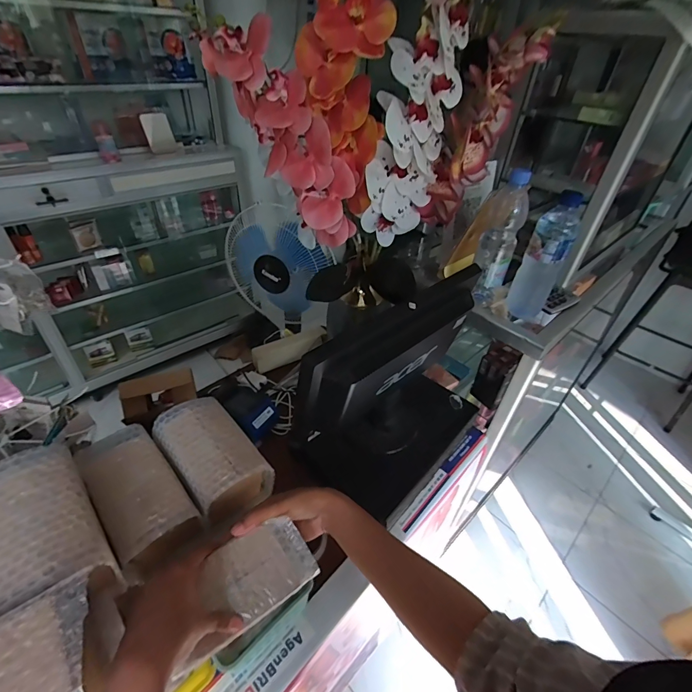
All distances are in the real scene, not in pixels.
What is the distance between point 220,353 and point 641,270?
198.2 centimetres

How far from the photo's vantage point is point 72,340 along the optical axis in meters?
1.64

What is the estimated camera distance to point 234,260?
4.206ft

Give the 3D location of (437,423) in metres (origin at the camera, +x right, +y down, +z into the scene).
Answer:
(0.185, 0.157, 0.751)

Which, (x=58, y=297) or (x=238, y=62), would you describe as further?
(x=58, y=297)

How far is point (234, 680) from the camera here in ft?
1.55

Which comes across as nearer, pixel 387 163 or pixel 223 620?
pixel 223 620

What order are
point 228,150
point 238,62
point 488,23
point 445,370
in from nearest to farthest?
1. point 238,62
2. point 445,370
3. point 228,150
4. point 488,23

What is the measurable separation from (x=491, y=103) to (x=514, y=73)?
0.151 ft

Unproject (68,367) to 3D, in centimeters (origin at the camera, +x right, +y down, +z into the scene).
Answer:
(-118.1, 9.3, 157.8)

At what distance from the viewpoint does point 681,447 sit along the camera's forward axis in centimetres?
165.6

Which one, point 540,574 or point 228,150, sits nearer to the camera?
point 540,574

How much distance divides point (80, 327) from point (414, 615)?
1813mm

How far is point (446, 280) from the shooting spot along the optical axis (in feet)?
2.29

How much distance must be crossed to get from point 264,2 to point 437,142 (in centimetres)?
160.9

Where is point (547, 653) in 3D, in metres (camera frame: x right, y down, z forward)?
(0.167, 0.255, 0.308)

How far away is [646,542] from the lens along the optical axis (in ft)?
4.50

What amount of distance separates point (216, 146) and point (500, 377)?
1620 millimetres

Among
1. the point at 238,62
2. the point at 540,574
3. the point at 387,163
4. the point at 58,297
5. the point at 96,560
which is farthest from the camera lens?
the point at 58,297

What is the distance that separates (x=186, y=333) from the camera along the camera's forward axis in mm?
1936

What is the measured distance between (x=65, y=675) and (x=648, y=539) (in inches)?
70.76

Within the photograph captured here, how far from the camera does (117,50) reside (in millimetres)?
1459

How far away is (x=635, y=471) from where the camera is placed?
62.93 inches
